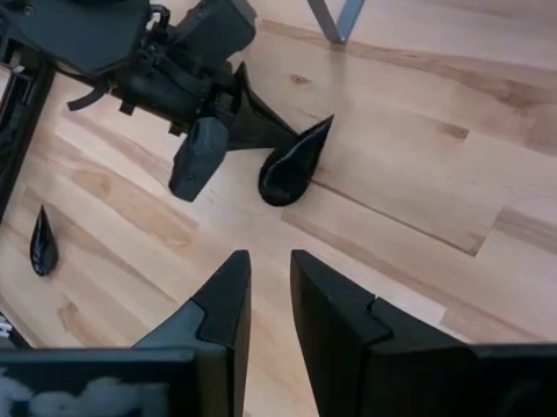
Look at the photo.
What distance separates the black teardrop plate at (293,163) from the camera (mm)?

345 mm or so.

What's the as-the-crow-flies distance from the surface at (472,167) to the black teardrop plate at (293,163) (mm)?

Best guess: 142 mm.

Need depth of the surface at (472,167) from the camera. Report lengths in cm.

Roughly 30.4 cm.

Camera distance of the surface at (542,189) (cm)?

28.6 cm, roughly.

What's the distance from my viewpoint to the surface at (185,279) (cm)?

It's 39.6 cm away.

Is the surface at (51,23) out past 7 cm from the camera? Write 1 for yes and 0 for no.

1

